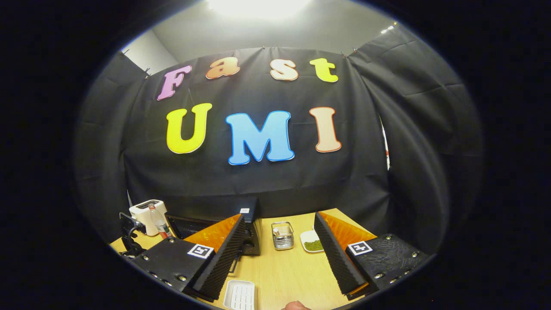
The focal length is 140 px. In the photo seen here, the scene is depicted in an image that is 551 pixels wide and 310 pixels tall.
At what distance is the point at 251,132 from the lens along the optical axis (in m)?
0.68

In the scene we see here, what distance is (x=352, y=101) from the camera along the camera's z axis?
0.76 metres

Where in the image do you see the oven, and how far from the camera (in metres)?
(251, 232), 0.338 metres

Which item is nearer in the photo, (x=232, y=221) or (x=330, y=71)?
(x=232, y=221)

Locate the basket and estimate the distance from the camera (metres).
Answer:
(283,235), 0.390 metres

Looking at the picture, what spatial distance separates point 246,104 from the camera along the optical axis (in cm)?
68.7

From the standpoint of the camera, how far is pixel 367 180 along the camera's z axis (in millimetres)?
724

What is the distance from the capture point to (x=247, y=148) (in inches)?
26.80

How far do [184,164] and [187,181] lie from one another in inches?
4.21

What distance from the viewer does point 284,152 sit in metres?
0.69

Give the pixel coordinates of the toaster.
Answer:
(146, 214)

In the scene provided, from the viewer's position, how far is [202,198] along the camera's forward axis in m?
0.63

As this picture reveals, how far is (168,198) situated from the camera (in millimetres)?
601

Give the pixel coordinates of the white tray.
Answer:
(239,295)

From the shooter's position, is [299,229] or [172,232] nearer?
[172,232]

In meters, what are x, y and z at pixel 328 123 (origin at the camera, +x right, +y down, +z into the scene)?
(0.298, -0.225, 0.737)

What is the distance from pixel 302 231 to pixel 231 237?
51.0 cm

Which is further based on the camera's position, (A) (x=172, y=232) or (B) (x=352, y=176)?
(B) (x=352, y=176)

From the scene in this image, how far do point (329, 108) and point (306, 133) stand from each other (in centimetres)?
24.7

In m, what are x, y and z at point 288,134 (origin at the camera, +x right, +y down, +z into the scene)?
(0.058, -0.136, 0.704)

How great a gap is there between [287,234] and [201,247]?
445mm
